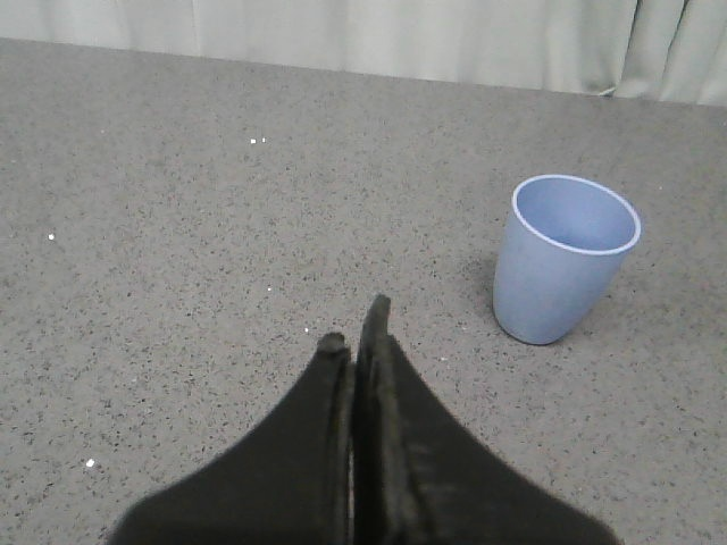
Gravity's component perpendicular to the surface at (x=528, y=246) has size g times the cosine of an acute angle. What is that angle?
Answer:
86 deg
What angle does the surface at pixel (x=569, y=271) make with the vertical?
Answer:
4 deg
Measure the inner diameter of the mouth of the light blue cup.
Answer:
7.3cm
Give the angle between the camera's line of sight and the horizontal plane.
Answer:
45 deg
